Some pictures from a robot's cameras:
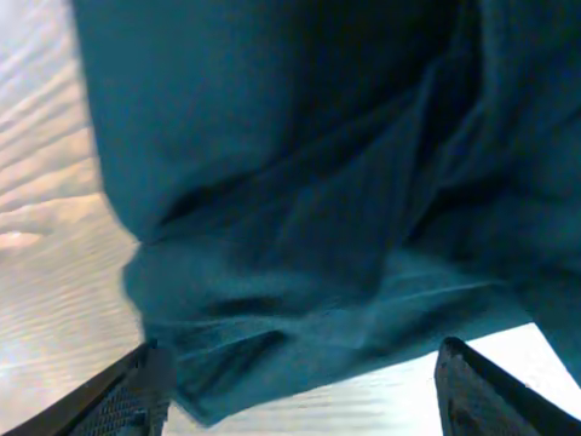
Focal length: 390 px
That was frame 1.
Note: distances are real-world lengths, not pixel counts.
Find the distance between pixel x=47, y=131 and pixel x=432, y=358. 21.5 centimetres
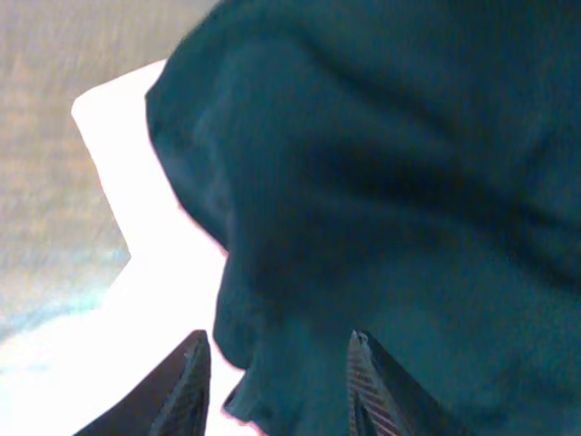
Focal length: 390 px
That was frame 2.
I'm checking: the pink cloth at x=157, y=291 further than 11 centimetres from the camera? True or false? True
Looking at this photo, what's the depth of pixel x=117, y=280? 18.7 centimetres
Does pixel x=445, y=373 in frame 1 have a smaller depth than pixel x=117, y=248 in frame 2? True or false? True
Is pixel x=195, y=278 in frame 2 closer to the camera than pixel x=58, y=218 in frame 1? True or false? True
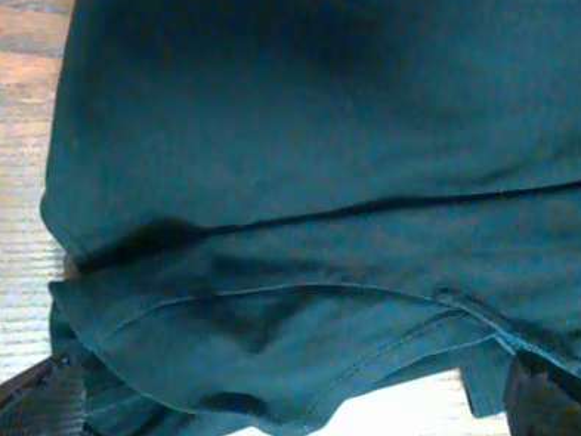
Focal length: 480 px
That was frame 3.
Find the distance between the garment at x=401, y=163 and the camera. 19.3 centimetres
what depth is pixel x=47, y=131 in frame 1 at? 20.8 centimetres
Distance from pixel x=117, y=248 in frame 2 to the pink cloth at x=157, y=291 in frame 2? 2.8 centimetres
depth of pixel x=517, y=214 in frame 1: 11.2 centimetres
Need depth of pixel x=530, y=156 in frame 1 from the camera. 10.9 centimetres
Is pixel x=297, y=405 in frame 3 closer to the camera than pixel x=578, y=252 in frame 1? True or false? False
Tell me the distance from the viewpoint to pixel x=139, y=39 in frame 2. 19.0 centimetres
